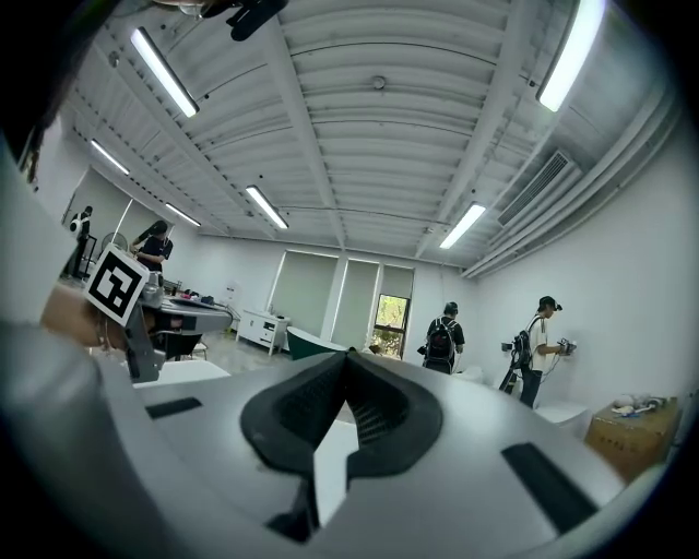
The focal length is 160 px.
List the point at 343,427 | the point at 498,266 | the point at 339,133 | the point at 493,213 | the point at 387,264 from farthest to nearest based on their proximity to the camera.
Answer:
1. the point at 387,264
2. the point at 498,266
3. the point at 493,213
4. the point at 339,133
5. the point at 343,427

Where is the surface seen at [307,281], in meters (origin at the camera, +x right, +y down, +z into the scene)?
(-1.016, 0.147, 3.939)

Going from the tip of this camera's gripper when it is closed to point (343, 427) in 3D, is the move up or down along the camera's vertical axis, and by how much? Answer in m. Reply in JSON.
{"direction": "down", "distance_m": 0.733}

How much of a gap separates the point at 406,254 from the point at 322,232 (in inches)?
76.17

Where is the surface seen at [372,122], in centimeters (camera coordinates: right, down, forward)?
(22.8, -145.6, 123.1)

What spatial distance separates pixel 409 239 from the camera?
315.6cm

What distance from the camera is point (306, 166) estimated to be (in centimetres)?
192.1

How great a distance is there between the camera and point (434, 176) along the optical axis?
165.9 cm

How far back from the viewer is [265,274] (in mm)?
4041

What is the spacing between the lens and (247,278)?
13.313 ft

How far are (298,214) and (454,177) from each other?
2.71m

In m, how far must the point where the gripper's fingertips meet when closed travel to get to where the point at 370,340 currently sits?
3.62

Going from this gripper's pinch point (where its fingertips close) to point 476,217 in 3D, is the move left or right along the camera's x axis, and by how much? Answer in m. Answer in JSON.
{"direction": "right", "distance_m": 1.564}

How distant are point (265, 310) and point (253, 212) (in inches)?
91.72

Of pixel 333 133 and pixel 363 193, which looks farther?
pixel 363 193

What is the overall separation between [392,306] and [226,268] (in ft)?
15.56

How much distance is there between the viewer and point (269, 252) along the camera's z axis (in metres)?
4.21

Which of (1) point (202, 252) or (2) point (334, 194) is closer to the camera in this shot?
(2) point (334, 194)

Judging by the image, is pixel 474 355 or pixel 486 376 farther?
pixel 474 355

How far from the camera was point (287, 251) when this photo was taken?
4.20m

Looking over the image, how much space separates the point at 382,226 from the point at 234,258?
13.975ft

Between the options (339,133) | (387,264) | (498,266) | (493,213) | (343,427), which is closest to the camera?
(343,427)

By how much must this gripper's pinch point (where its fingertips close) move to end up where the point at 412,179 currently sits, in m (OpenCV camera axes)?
(0.788, -1.236, 1.692)

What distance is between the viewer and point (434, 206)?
2148mm

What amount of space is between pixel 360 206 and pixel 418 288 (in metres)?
2.17

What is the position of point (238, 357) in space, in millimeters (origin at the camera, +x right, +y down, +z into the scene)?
(-1917, 1434, 2370)

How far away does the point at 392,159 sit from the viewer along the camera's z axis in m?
1.59
